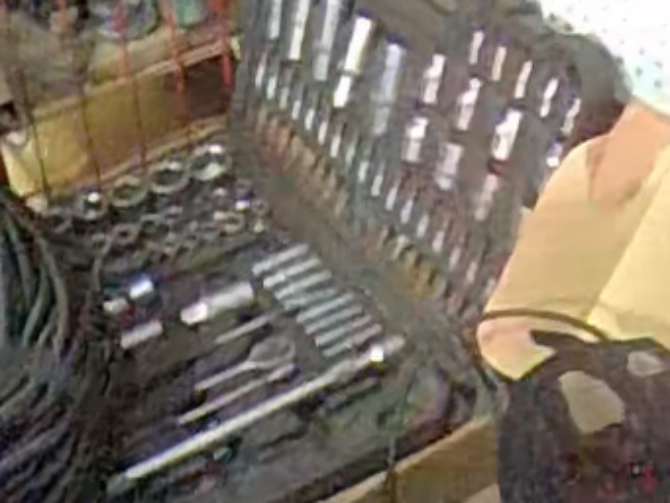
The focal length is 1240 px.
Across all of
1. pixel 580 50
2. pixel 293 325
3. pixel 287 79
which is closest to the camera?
pixel 580 50

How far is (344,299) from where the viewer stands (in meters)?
0.988

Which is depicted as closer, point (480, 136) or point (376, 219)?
point (480, 136)

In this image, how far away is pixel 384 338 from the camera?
95.1cm

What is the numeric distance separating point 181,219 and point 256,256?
3.19 inches

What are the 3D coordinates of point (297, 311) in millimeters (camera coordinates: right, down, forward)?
(-31, 48, 990)

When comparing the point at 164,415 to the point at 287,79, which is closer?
the point at 164,415

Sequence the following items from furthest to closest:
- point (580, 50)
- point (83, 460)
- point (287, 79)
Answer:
1. point (287, 79)
2. point (83, 460)
3. point (580, 50)

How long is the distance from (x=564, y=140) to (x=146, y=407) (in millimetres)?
366

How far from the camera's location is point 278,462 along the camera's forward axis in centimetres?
91.1

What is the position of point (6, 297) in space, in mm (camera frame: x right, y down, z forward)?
(-232, 33, 861)

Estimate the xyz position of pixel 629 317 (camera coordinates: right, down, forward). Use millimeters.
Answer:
(194, 43, 838)

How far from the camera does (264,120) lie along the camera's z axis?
3.716 feet

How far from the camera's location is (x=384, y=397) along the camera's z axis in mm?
932

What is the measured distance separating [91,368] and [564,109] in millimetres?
398

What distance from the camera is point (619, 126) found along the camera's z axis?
79.5 cm

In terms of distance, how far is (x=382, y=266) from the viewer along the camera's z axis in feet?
3.325

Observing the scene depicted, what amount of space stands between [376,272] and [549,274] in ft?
0.645

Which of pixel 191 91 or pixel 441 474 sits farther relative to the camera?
pixel 191 91

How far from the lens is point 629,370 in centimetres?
74.8

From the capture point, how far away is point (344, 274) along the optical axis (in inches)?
40.53

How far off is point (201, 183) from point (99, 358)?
0.223 meters

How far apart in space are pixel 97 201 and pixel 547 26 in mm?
472
